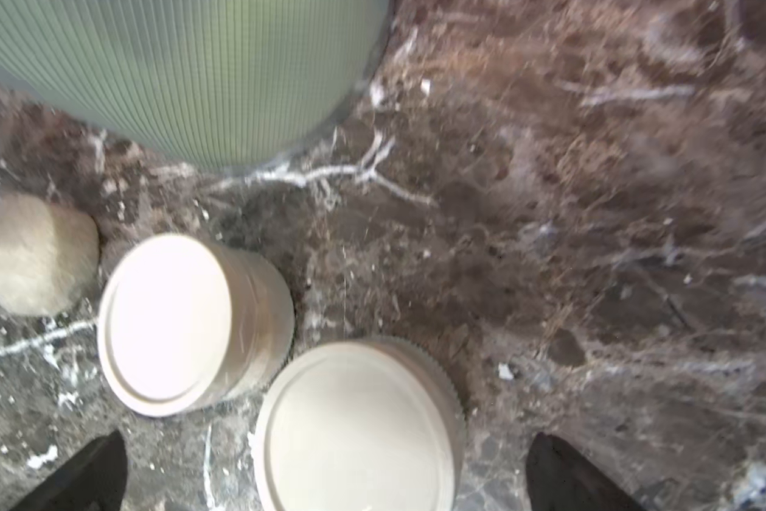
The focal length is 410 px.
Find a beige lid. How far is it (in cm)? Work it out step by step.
Position in the image: (358, 433)
Edges: (253, 458), (460, 458)
Span in pixels = 460 − 253 = 207 px
Physical span ≈ 8.0 cm
Depth = focal length × physical span ÷ span in pixels = 410 × 8.0 ÷ 207 = 15.8 cm
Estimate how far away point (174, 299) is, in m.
0.194
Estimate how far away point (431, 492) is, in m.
0.141
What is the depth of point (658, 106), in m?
0.206
